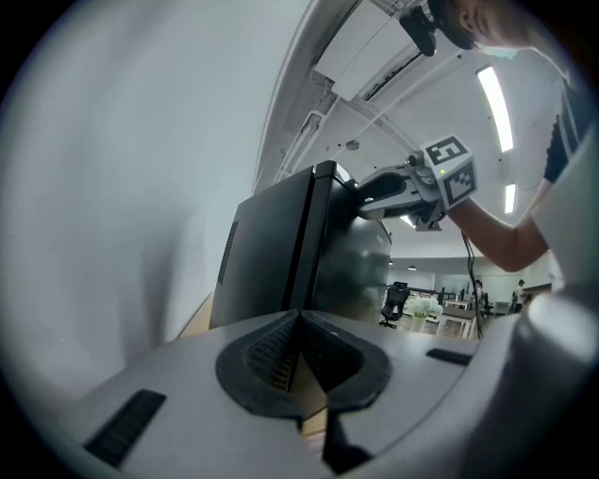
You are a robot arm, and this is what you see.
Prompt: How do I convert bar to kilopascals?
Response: Multiply the value in bar by 100 to get kilopascals.

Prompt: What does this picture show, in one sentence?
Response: It's a wide-angle gripper camera view of a dark boxy object indoors, with a person using another marker-tagged gripper at its top.

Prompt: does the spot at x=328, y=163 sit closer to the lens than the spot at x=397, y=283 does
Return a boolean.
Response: True

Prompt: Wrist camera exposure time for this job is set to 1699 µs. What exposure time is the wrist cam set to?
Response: 1699 µs

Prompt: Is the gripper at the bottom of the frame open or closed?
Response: Looks slightly open

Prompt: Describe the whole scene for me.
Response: A fisheye view from a gripper shows a dark, boxy object next to a pale wall, with a second gripper carrying black-and-white markers reaching its top edge. A person's arm and part of their face are visible on the right. Behind them is an office-like room with ceiling lights, desks and a chair.

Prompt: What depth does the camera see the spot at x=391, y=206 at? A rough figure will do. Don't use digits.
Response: One hundred eighty-six millimetres.

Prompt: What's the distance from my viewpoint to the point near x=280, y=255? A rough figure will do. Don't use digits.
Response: Two hundred twelve millimetres.

